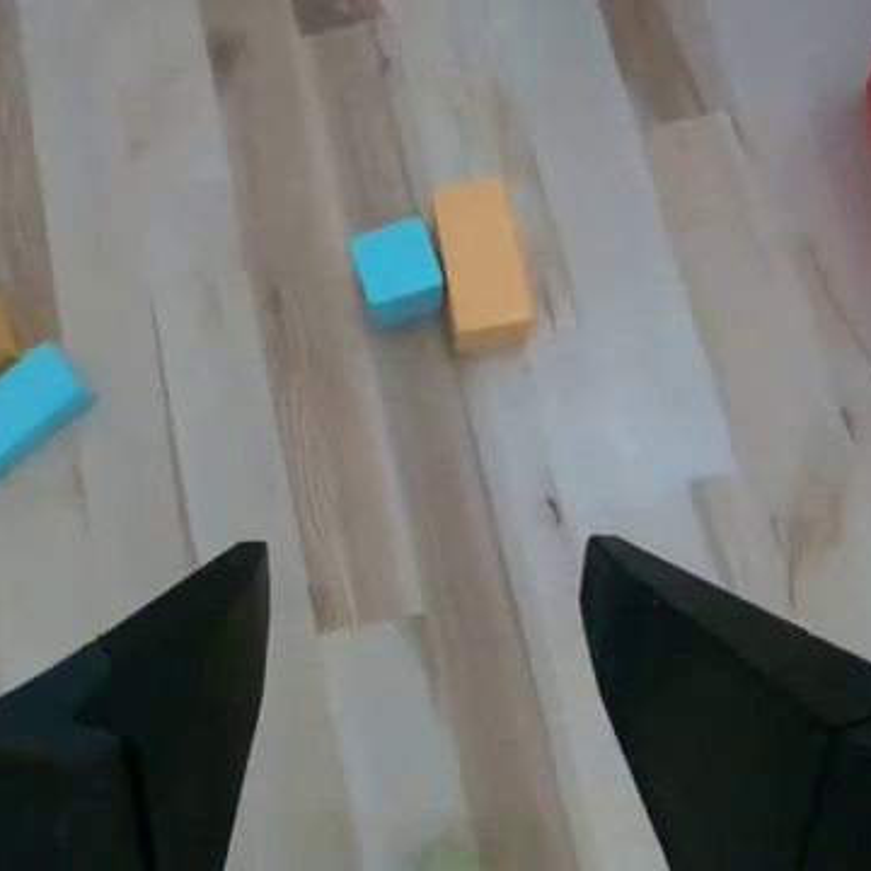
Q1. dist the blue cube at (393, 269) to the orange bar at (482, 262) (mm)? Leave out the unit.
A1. 34

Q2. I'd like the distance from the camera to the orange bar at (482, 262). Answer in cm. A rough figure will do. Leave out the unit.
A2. 30

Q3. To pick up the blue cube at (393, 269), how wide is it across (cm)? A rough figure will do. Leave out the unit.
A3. 3

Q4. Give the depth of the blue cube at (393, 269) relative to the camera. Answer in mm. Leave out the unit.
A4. 302

